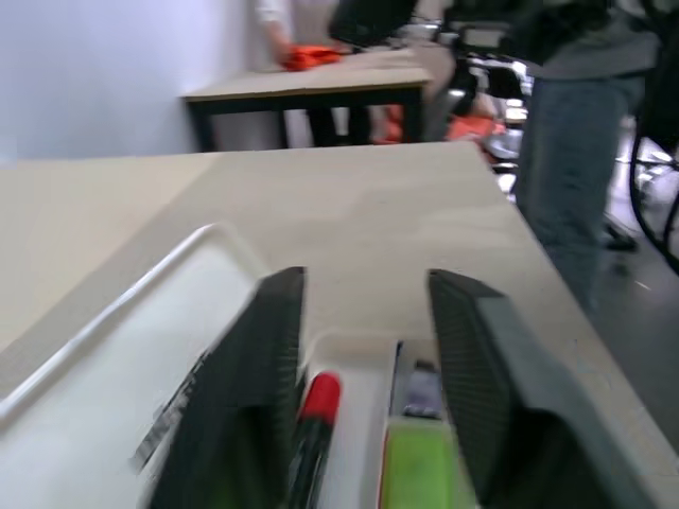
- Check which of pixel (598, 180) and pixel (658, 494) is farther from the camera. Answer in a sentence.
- Comparing pixel (598, 180) with pixel (658, 494), the object at greater depth is pixel (598, 180).
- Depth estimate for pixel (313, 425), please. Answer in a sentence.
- Pixel (313, 425) appears at a camera distance of 19.2 centimetres.
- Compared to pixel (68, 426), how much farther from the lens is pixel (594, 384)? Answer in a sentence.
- Along the optical axis, pixel (594, 384) is offset behind pixel (68, 426) by 9.2 centimetres.
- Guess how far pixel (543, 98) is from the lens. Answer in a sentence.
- The camera sees pixel (543, 98) at a depth of 85.6 centimetres.
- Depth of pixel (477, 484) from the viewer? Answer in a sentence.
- Looking through the camera, pixel (477, 484) is about 7.5 centimetres away.
